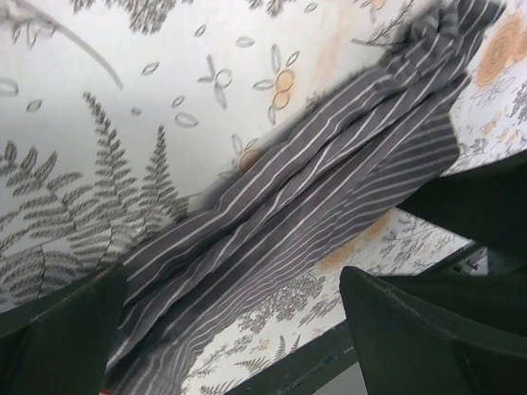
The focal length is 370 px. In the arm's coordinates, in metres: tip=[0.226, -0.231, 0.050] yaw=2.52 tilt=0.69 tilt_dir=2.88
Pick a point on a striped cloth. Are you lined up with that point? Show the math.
Striped cloth: at (379, 138)
Where the gripper would land, going straight down: (199, 243)
Error right in the image ~ 0.107 m
Error up in the image ~ 0.025 m
Image right, in the arm's axes = (cos(yaw), sin(yaw)) = (cos(2.52), sin(2.52)) = (-0.813, 0.582)
Image up, in the arm's axes = (-sin(yaw), cos(yaw)) = (-0.582, -0.813)
Move = error right * image right + error up * image up = 0.107 * (-0.813, 0.582) + 0.025 * (-0.582, -0.813) = (-0.102, 0.042) m
Goal = tip + move = (0.226, -0.231) + (-0.102, 0.042) = (0.124, -0.189) m
Distance to move = sqrt((-0.102)**2 + 0.042**2) = 0.110 m
Lined up (within 0.02 m)? 0.110 >= 0.02, so no
